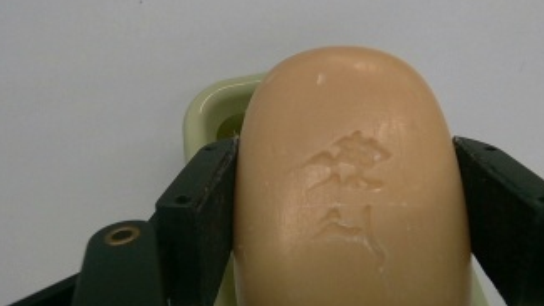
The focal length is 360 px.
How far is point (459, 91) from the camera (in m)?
0.18
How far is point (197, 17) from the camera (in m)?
0.20
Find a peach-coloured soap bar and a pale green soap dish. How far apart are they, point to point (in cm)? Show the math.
Peach-coloured soap bar: pixel (352, 238), depth: about 7.1 cm
Pale green soap dish: pixel (217, 107), depth: about 14.0 cm
Difference in the image plane: about 5.4 cm
Depth difference = 14.0 - 7.1 = 6.9 cm
Straight-line distance = sqrt(difference in the image plane^2 + depth difference^2) = sqrt(5.4^2 + 6.9^2) = 8.8 cm
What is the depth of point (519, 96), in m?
0.18
